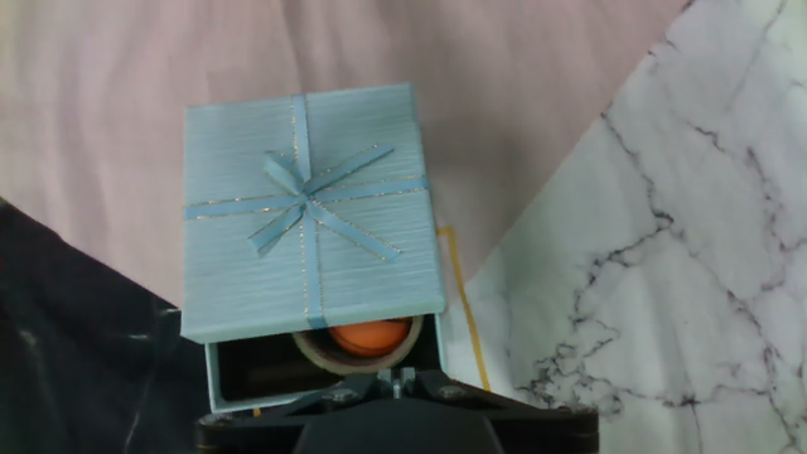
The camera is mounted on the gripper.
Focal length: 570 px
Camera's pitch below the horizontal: 87°
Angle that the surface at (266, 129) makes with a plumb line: 76°
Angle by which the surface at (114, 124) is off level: 1°
